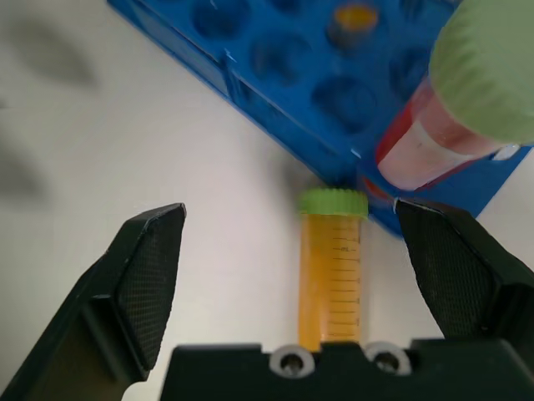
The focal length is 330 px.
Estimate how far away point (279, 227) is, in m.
0.18
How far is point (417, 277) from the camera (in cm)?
9.4
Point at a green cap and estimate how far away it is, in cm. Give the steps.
Position in the image: (342, 202)
Endpoints: (300, 200), (367, 204)
Size in the image = sqrt((367 - 300)**2 + (204 - 200)**2) = 67 px
True size ~ 3.2 cm
Distance from the camera = focal length * true size / size in the image = 330 * 3.2 / 67 = 15.8 cm
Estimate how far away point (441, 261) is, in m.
0.08
